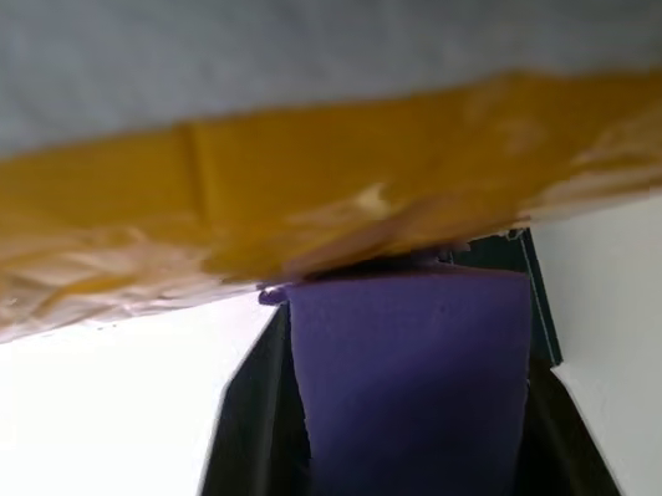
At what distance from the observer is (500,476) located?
6.4 centimetres

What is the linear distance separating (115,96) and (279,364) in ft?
0.14

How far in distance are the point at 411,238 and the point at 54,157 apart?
0.138 feet

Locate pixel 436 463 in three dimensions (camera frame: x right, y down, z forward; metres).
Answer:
(0.014, 0.028, 0.063)

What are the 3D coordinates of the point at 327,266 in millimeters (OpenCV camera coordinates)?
(0, 3, 67)

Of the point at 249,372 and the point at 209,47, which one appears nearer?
the point at 209,47

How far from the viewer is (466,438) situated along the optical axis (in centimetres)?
6.3

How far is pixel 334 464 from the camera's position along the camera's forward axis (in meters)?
0.06

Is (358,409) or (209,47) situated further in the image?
(358,409)

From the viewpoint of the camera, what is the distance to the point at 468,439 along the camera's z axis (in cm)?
6.3

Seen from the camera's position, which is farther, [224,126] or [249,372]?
[249,372]

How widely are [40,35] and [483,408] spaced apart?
0.06 m

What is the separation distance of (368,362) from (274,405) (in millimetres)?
14

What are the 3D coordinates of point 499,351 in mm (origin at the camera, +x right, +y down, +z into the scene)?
(21, 13, 62)

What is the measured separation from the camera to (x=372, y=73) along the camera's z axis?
0.154ft

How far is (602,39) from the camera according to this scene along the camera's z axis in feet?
0.15

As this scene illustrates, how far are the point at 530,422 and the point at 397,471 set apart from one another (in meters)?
0.02

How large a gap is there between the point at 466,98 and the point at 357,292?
26 mm

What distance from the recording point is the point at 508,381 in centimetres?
6.3

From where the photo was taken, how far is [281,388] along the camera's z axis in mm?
67

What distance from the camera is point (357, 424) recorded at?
0.208ft
